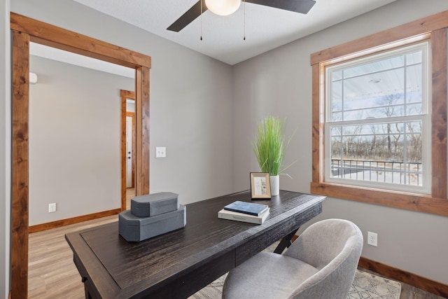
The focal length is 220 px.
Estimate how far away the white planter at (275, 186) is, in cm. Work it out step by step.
Opposite edges: (274, 175), (275, 196)
Real size: about 16.2 cm
Apparent size = sqrt((275 - 274)^2 + (196 - 175)^2) = 21 px
Depth = focal length * real size / apparent size = 220 * 16.2 / 21 = 169.7 cm
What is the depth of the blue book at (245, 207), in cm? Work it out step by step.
Opposite edges: (227, 205), (265, 211)
Real size: about 21.0 cm
Apparent size = sqrt((265 - 227)^2 + (211 - 205)^2) = 38 px
Depth = focal length * real size / apparent size = 220 * 21.0 / 38 = 121.6 cm
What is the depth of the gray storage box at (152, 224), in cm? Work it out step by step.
Opposite edges: (118, 227), (186, 220)
Real size: about 28.8 cm
Apparent size = sqrt((186 - 118)^2 + (227 - 220)^2) = 68 px
Depth = focal length * real size / apparent size = 220 * 28.8 / 68 = 93.2 cm
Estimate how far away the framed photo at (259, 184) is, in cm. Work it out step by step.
Opposite edges: (260, 172), (260, 199)
Real size: about 20.1 cm
Apparent size = 199 - 172 = 27 px
Depth = focal length * real size / apparent size = 220 * 20.1 / 27 = 163.8 cm
